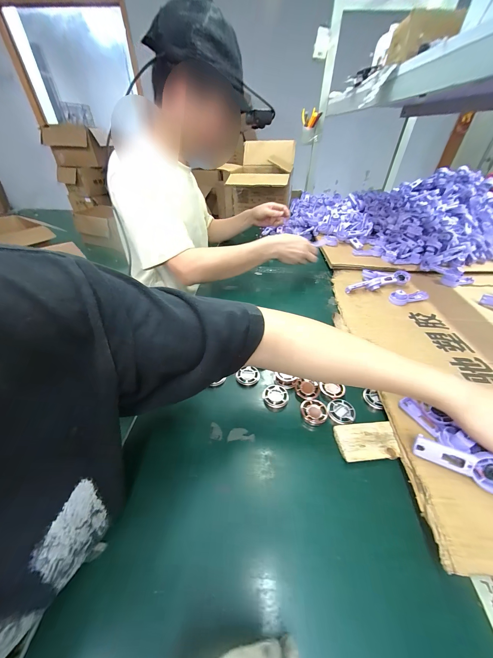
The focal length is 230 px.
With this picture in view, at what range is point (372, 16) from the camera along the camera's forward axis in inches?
31.40

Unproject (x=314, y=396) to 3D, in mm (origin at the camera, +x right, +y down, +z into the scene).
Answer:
(108, 107, 372)

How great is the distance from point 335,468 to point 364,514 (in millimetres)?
52

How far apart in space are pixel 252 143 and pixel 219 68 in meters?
0.848

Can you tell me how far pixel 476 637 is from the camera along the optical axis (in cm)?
20.0

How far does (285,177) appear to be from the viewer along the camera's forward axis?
41.95 inches

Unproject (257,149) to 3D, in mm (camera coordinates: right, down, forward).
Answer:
(62, -1001, 1307)

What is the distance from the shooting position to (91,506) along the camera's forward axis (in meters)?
0.220

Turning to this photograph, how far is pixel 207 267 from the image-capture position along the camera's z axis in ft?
1.962

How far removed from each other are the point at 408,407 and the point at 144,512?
368 mm

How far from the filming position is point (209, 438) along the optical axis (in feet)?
1.085

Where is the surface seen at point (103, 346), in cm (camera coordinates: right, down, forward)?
(-10.7, 1.3, 17.6)

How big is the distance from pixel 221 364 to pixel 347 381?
0.154 metres

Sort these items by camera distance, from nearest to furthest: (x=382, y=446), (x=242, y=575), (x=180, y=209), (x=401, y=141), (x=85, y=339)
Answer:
(x=85, y=339)
(x=242, y=575)
(x=382, y=446)
(x=180, y=209)
(x=401, y=141)

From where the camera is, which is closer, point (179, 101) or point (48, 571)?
point (48, 571)

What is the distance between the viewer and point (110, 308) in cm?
18.0

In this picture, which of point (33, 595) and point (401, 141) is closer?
point (33, 595)

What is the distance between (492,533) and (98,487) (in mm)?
388

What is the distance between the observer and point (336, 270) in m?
0.732

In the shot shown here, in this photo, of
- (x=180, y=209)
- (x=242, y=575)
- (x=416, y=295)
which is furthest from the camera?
(x=180, y=209)

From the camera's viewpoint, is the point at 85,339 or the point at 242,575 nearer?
the point at 85,339

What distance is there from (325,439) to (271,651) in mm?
201

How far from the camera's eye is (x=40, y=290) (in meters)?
0.152
